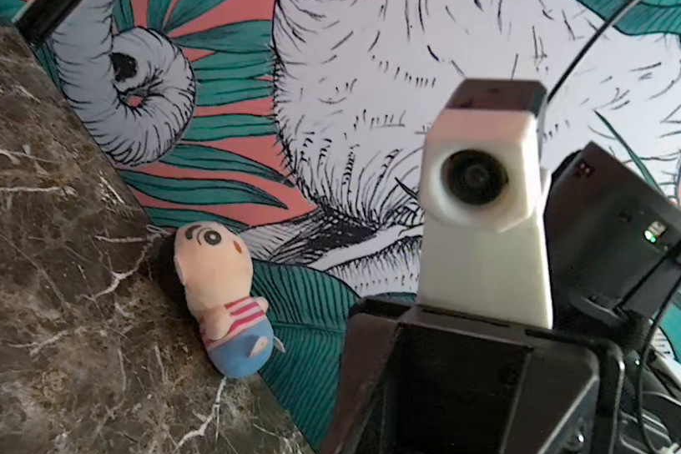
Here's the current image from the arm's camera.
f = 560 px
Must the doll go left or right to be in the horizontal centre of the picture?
right
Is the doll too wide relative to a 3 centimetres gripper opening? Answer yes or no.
yes
